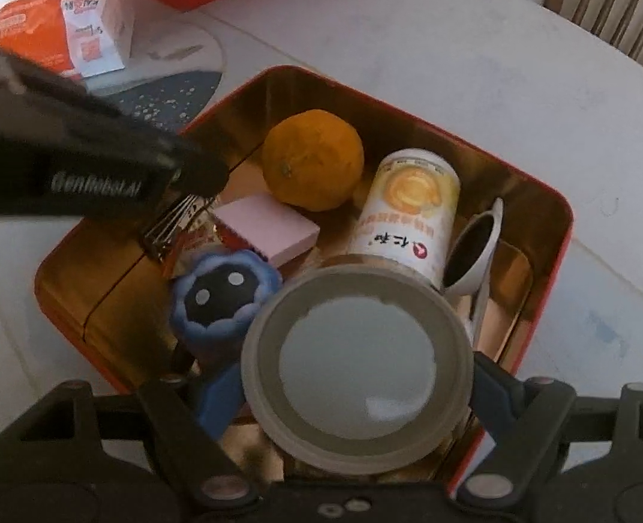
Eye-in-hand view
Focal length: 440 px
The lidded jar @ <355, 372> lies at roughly 12.7 cm from the camera.
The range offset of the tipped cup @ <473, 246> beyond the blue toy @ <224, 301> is 3.3 cm.
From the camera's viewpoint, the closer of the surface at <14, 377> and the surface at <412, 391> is the surface at <412, 391>.
